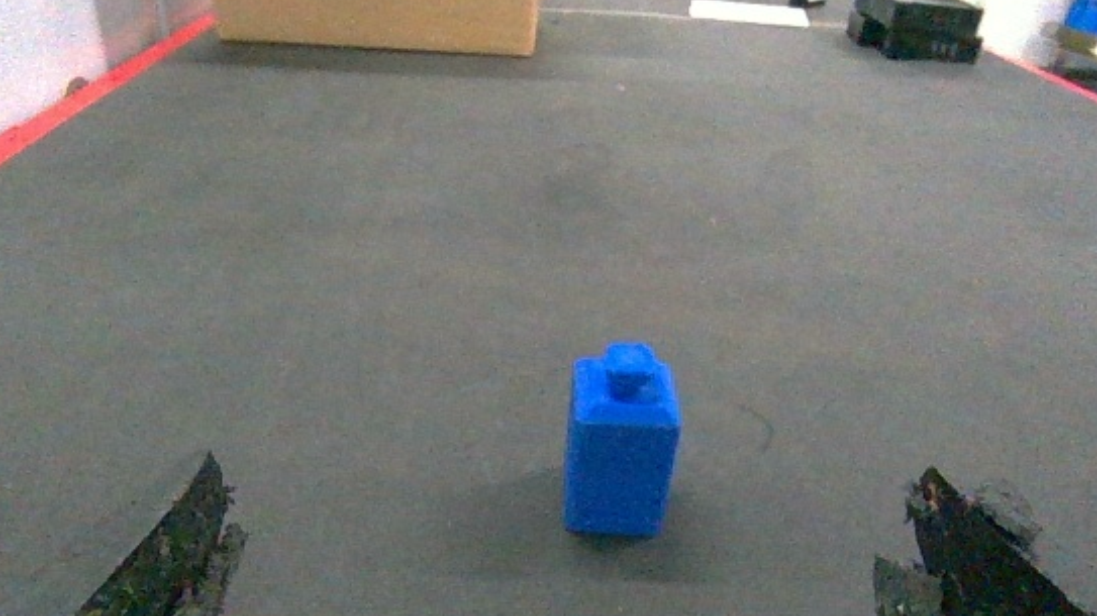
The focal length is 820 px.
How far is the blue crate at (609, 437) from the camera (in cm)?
36.1
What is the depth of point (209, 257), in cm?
62.2
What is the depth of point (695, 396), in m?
0.485
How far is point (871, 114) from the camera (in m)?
1.010
